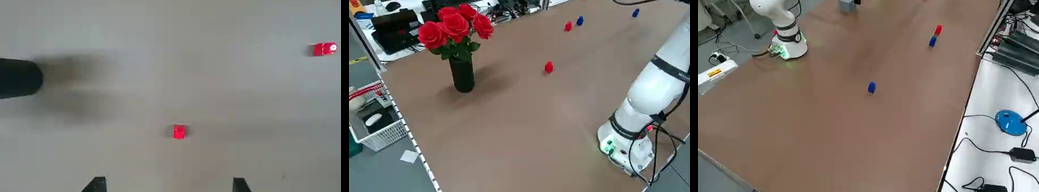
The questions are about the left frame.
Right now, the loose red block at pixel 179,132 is 0.438 metres from the gripper tips.
